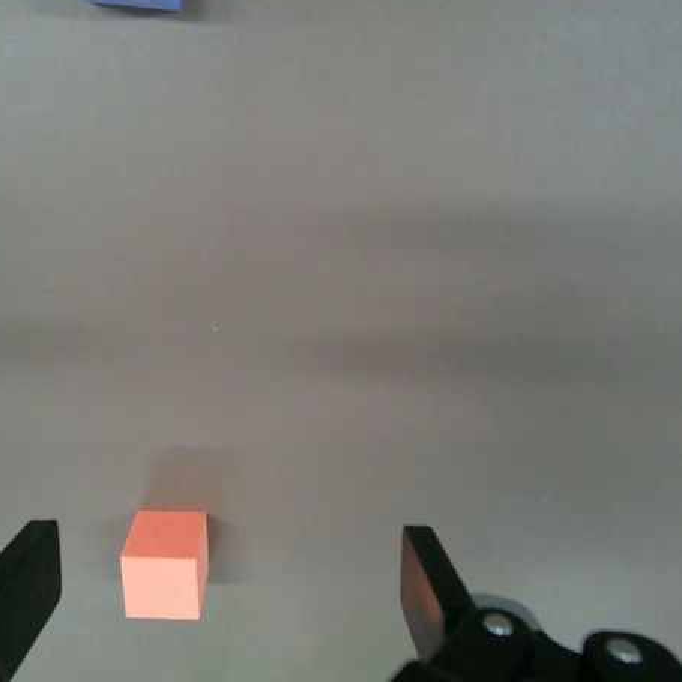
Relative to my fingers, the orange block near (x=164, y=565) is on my left.
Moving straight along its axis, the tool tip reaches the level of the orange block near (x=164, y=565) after 277 mm.
